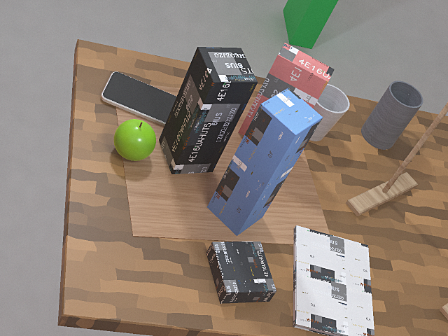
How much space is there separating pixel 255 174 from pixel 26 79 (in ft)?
5.086

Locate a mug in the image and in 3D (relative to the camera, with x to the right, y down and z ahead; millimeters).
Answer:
(391, 115), at (291, -92, 1459)

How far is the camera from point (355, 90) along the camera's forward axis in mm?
3091

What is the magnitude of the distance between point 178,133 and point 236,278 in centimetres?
24.4

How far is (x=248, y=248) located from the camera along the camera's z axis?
1221mm

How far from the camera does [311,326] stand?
1.190 metres

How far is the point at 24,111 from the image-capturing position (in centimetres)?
247.8

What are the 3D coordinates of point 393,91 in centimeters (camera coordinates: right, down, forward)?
(30.0, -13.6, 149.3)

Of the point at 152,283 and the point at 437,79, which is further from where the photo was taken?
the point at 437,79

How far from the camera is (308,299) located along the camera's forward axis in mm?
1221

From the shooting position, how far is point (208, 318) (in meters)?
1.154

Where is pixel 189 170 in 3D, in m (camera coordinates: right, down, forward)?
(-0.054, 0.004, 1.309)

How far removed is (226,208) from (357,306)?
0.242 metres

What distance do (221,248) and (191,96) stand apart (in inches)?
8.88

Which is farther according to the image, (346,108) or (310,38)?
(310,38)

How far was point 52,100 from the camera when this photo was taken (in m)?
2.545

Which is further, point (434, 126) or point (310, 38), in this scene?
point (310, 38)

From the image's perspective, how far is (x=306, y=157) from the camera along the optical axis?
1.436m
